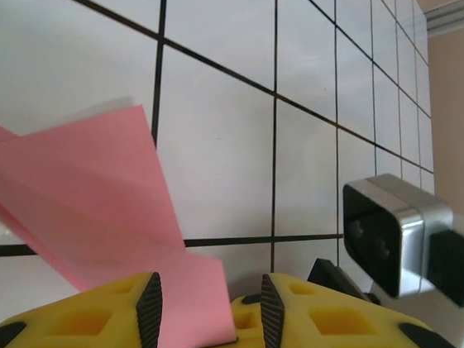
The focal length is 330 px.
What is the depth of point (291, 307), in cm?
7.0
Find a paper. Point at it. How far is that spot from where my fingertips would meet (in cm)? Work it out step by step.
Where the fingertips would meet: pixel (211, 287), depth ≈ 9.4 cm
Paper: pixel (78, 188), depth ≈ 12.8 cm
Ahead = object depth - fingertip depth = 12.8 - 9.4 = 3.4 cm
Right of the fingertips ≈ -5.2 cm
Down from the fingertips ≈ -2.7 cm
Straight-line distance = √(ahead² + right² + down²) = √(3.4² + (-5.2)² + (-2.7)²) = 6.8 cm
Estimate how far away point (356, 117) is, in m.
0.337
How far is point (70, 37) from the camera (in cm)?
12.9
